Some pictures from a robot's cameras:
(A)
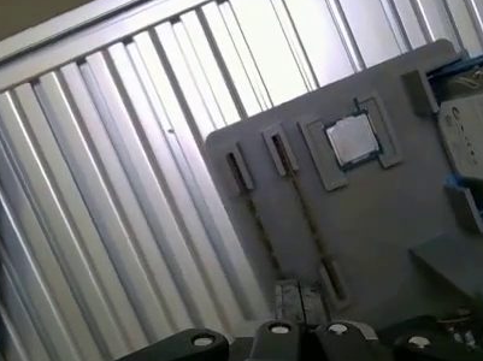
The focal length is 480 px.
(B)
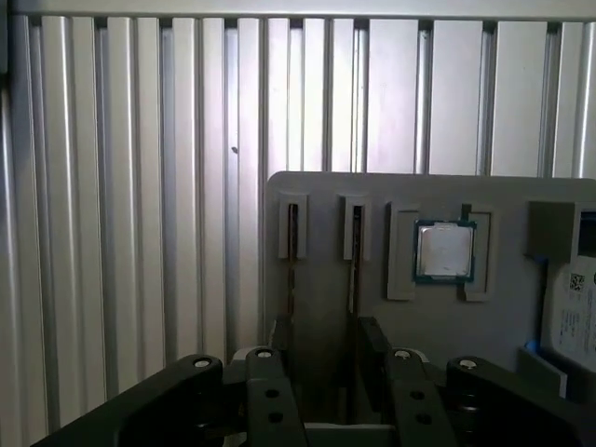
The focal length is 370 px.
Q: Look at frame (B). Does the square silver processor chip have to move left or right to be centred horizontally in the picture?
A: left
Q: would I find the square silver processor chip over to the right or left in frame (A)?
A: right
